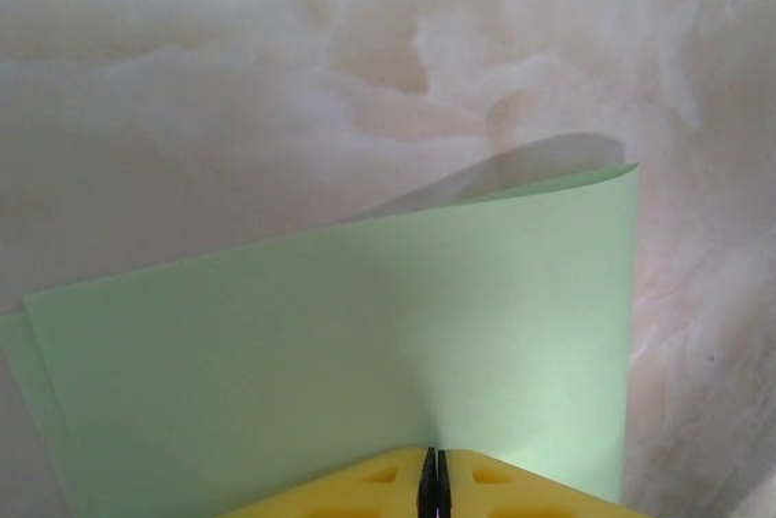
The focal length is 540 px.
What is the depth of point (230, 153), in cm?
6.4
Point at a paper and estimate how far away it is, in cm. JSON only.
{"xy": [194, 388], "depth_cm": 6.8}
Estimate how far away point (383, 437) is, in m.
0.09
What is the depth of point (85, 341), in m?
0.06
